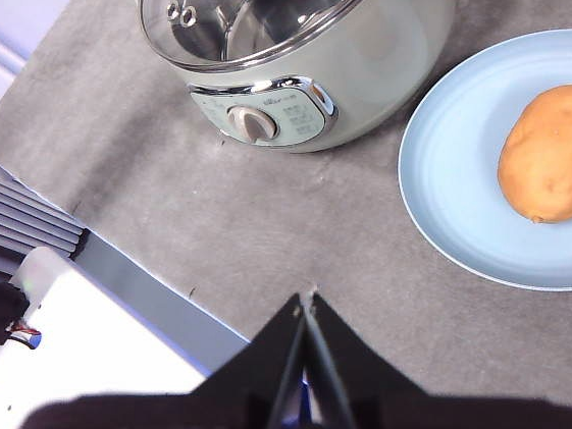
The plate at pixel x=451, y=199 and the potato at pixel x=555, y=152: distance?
8.7 centimetres.

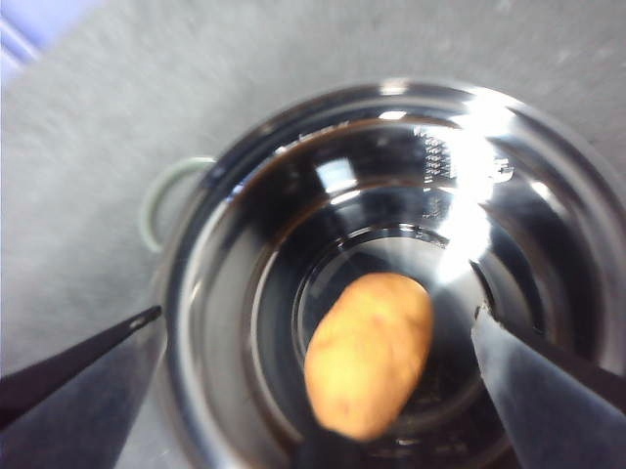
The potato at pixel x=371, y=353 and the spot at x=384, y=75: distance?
28.5 centimetres.

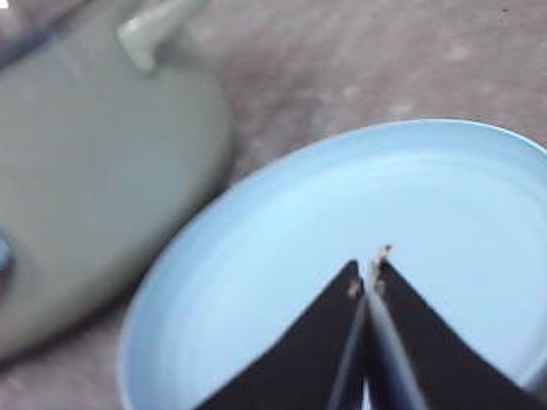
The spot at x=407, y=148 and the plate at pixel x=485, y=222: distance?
6.9 centimetres.

